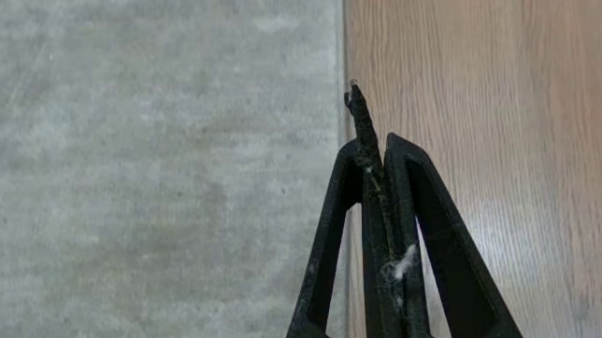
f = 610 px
Measure the straight-line distance from the point at <327, 9> to the point at <437, 56>. Measure in cm. Round it. 18
I want to know how far the point at <542, 321> is from the camera. Measure in cm. Round it. 71
How far away does the point at <7, 30> sit from the point where this was shot (cm)? Round it. 94
Tell me if the point at <327, 9> is beyond 200 centimeters from the camera. No.
How far away does the point at <580, 77> sit from the point where this was shot (cm)? Round it. 85
From the viewpoint of this shot, is the point at <232, 165> under 40 centimeters away? No.
